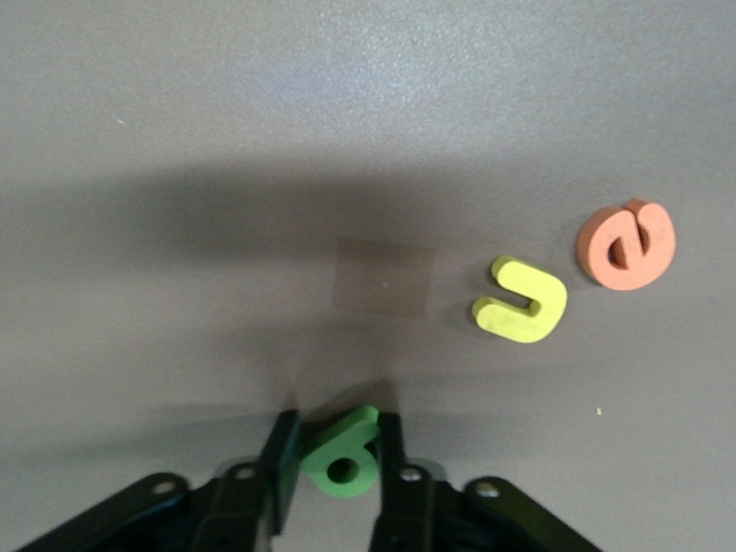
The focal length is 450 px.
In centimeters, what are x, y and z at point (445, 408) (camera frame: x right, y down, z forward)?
(2.6, 4.6, 15.5)

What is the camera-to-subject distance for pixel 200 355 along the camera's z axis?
0.490 ft

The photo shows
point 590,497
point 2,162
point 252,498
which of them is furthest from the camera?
point 590,497

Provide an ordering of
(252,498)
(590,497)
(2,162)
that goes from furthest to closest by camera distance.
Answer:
(590,497) > (2,162) > (252,498)

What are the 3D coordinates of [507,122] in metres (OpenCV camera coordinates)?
(0.039, -0.045, 0.127)

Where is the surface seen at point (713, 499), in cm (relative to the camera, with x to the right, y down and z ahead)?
(12.8, 8.3, 16.5)

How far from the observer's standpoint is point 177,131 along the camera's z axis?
12.8 centimetres

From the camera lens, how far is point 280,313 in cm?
14.5

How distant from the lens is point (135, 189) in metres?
0.133

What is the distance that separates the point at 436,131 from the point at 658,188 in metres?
0.069

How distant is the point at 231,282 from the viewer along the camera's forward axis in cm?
14.2

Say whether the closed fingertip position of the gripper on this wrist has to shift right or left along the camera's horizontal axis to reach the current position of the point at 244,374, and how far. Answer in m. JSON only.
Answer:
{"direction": "left", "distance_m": 0.032}

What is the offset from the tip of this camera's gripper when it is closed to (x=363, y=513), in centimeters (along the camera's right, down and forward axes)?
(0.8, 3.0, 0.5)

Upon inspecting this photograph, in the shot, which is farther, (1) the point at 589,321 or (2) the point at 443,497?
(1) the point at 589,321

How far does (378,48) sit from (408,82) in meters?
0.012

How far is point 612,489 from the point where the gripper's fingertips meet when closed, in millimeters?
103

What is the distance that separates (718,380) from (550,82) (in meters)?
0.116

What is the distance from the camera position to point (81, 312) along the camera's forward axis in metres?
0.145

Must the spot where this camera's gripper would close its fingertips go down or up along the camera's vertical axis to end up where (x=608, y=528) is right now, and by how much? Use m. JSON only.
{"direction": "down", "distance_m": 0.037}

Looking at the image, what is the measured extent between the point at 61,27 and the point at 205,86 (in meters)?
0.041

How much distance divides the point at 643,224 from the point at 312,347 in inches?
4.25

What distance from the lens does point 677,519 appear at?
0.551ft

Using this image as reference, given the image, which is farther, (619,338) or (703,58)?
(619,338)

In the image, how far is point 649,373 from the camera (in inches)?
5.92

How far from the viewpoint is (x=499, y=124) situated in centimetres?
12.7

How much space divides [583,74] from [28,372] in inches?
7.91
